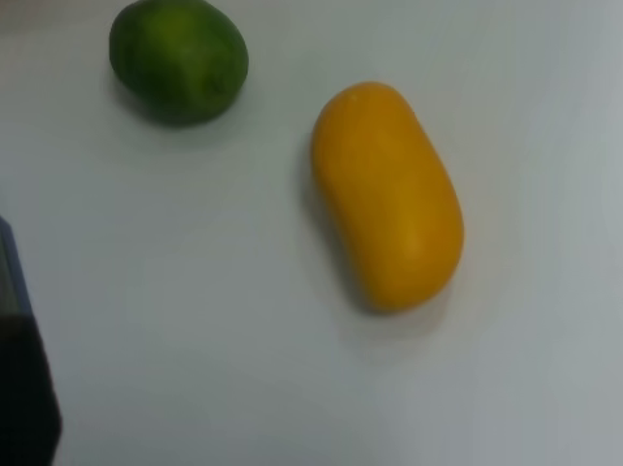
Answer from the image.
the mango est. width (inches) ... 2
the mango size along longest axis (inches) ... 3
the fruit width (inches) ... 2
